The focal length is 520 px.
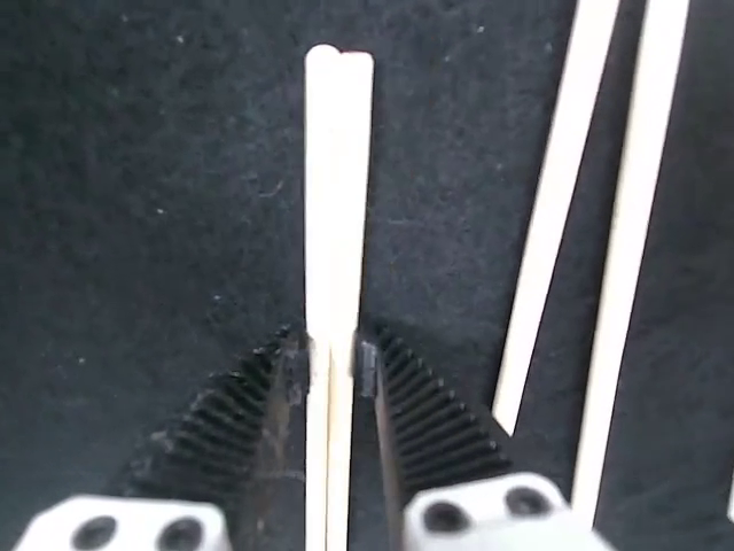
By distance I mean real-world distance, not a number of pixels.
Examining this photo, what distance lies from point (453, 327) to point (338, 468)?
0.189ft

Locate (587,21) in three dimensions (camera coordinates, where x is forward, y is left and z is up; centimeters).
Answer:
(9.0, -3.6, 4.4)

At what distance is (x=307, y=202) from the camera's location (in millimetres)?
111

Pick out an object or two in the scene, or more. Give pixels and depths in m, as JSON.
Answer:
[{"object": "black counter", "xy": [139, 172], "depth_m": 0.109}]

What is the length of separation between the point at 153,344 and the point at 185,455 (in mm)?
51

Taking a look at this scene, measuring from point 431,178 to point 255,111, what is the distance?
3.7 centimetres

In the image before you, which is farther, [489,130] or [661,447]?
[661,447]

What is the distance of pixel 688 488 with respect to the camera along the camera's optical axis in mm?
143

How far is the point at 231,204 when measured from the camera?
112mm

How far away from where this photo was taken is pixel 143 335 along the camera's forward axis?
12.9 cm

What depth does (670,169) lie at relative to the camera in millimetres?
101

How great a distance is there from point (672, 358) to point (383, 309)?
6.9 cm

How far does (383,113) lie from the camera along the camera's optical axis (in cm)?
10.1

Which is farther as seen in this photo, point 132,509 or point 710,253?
point 710,253

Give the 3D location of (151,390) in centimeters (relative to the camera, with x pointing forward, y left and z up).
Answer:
(13.8, 6.1, -3.0)

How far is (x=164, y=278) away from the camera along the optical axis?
12.1cm

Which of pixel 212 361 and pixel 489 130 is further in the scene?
pixel 212 361

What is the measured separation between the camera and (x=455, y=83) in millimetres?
97
